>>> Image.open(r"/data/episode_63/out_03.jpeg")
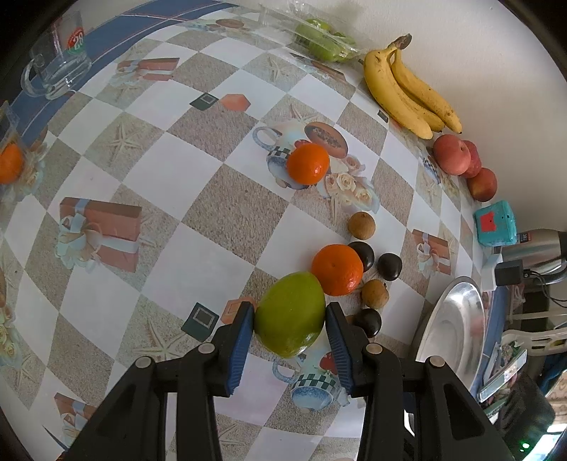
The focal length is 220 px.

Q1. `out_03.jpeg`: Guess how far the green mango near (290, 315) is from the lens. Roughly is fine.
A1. The green mango near (290, 315) sits about 0.11m away.

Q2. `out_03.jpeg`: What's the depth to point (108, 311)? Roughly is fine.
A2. I'd say 0.12m.

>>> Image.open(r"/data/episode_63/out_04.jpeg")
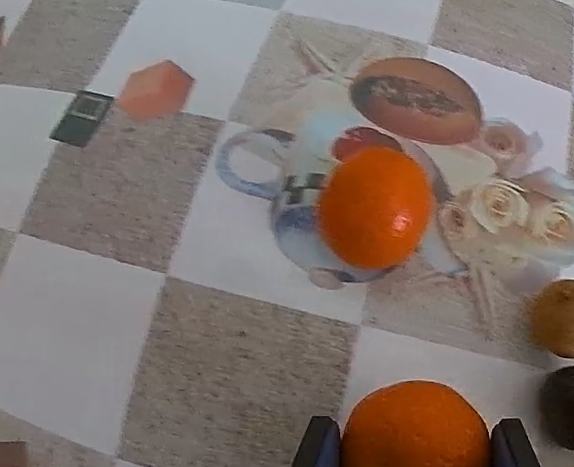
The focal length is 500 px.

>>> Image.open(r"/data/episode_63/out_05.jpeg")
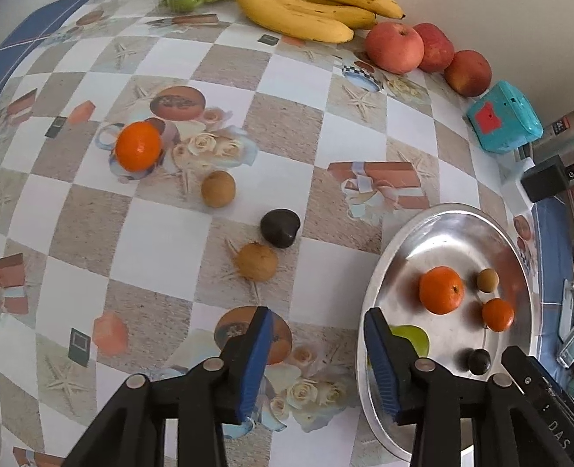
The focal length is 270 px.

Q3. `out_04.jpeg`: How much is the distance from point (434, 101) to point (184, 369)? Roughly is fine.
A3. Best guess: 0.13m.

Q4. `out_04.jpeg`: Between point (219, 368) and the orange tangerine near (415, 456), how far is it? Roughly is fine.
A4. roughly 0.07m

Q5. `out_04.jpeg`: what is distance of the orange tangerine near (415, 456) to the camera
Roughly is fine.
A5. Looks like 0.10m.

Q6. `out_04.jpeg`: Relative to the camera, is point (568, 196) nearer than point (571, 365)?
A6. no

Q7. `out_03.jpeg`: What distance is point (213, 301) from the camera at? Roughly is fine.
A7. About 0.15m from the camera.

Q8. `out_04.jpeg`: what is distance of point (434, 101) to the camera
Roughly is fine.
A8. 0.19m, roughly.

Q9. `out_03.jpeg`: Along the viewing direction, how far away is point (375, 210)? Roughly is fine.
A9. About 0.21m from the camera.

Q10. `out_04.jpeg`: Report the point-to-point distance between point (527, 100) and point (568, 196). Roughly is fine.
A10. Somewhere around 0.05m.

